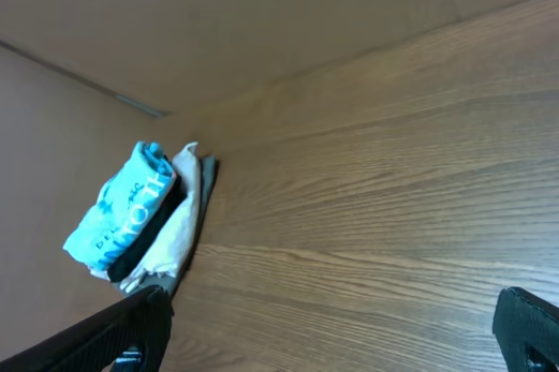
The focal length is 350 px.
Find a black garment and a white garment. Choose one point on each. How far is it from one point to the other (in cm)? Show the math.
Black garment: pixel (129, 258), depth ≈ 66.5 cm
White garment: pixel (162, 259), depth ≈ 63.6 cm
Difference across the image ≈ 7.9 cm
Depth difference = 66.5 − 63.6 = 2.9 cm
Total distance = √(difference across the image² + depth difference²) = √(7.9² + 2.9²) = 8.4 cm
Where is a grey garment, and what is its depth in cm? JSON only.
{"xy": [205, 180], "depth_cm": 73.0}
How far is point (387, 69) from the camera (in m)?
0.590
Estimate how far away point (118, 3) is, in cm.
62.3
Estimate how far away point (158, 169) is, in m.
0.658
